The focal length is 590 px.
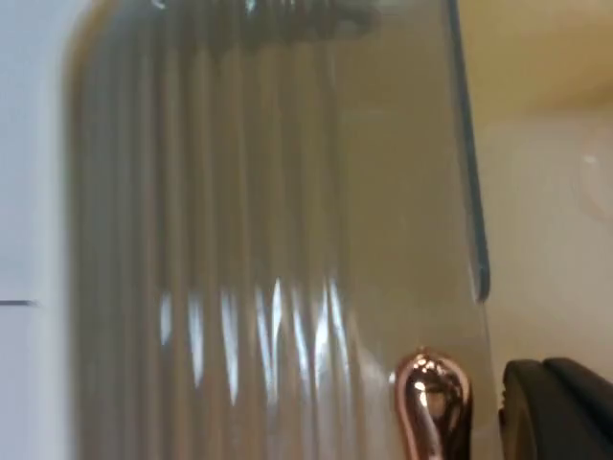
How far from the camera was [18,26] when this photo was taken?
353 mm

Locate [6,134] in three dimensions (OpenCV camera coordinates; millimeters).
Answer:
(-182, -63, 355)

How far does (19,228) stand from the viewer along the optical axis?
0.365 m

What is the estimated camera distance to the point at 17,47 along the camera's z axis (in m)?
0.355

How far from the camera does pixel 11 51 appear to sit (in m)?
0.352

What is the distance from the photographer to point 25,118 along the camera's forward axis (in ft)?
1.185

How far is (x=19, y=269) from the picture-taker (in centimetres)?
36.6

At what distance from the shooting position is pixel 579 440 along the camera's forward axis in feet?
0.282

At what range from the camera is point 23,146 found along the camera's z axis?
362mm

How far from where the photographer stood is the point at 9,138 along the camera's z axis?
0.356m
